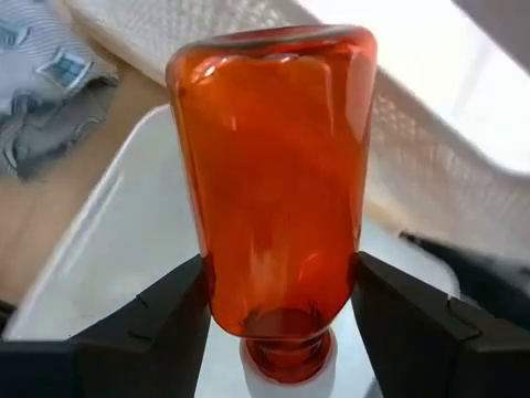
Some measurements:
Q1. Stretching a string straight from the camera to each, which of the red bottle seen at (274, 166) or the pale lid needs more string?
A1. the pale lid

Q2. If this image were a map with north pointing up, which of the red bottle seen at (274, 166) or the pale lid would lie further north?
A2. the red bottle

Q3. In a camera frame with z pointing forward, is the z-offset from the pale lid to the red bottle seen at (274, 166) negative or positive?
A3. negative

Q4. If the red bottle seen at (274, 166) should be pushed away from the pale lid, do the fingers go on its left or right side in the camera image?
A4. left

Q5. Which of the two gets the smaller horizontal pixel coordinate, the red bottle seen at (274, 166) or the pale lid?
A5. the pale lid

